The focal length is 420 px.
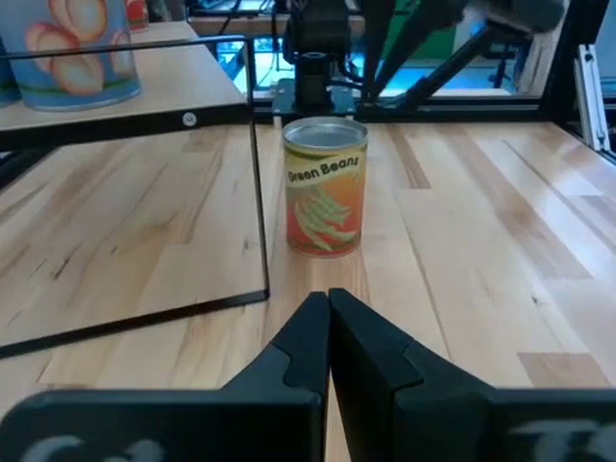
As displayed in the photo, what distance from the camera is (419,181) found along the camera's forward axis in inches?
18.63

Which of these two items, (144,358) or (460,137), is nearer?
(144,358)

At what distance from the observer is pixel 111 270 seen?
33.7 cm

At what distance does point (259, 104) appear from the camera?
2.111 feet

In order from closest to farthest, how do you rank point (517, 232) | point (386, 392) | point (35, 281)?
1. point (386, 392)
2. point (35, 281)
3. point (517, 232)

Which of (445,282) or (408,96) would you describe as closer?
(445,282)

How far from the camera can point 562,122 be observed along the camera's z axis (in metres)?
0.632

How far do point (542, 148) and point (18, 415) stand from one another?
0.630m

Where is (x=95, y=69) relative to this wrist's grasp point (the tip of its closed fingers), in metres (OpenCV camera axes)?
(-0.119, -0.107, 0.108)

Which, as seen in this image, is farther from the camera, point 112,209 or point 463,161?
point 463,161

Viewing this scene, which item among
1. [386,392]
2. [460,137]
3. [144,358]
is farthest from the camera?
[460,137]

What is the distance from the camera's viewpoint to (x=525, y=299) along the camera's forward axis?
0.316 meters

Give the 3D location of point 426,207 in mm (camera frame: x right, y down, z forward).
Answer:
(119, -24, 427)

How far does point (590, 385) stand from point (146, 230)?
36.2cm

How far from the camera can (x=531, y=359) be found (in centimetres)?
27.0

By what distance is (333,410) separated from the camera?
9.41 inches

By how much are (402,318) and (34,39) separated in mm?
277

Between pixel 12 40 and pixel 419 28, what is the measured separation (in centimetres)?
23.9

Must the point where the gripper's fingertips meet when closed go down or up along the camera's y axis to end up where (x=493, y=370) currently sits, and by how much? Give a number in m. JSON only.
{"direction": "down", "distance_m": 0.067}

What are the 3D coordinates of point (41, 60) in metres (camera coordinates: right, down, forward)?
(-0.138, -0.088, 0.207)

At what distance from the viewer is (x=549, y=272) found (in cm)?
34.3

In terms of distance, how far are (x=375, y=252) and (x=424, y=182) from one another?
150mm

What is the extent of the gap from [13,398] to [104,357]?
54mm

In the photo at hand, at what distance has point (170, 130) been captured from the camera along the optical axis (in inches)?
8.94

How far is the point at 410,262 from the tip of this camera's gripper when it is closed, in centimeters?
25.5

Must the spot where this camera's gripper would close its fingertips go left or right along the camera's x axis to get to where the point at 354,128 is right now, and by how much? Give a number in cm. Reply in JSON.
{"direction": "right", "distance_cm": 3.1}

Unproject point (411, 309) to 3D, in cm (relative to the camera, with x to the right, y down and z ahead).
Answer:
(7.5, 5.7, 30.6)
